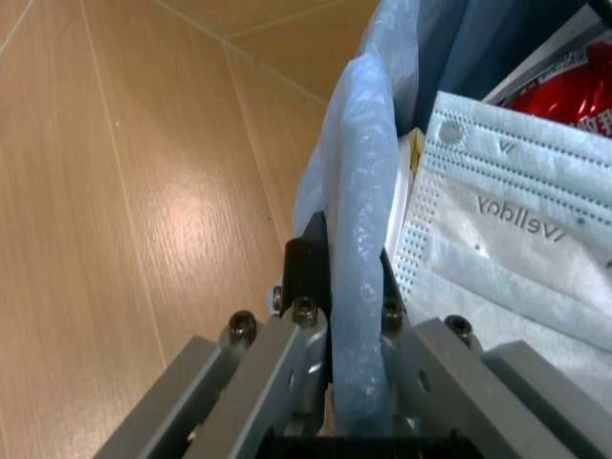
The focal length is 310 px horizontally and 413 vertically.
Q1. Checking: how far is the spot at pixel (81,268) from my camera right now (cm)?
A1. 30.5 cm

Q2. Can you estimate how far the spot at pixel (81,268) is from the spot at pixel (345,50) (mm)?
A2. 342 mm

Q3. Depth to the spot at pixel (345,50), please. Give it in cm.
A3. 38.0 cm

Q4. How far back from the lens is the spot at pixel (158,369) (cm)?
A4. 30.1 cm

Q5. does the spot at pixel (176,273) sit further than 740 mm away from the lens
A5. no

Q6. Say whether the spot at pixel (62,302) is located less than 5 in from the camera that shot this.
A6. no

